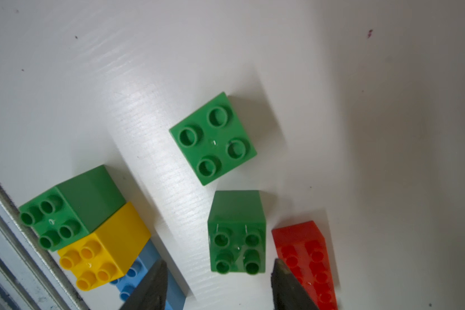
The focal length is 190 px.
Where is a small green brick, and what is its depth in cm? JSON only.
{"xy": [236, 222], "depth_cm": 10.3}
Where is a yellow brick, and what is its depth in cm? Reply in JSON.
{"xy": [99, 257], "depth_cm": 11.5}
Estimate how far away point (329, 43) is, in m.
0.109
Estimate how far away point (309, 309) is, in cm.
6.7
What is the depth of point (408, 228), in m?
0.137
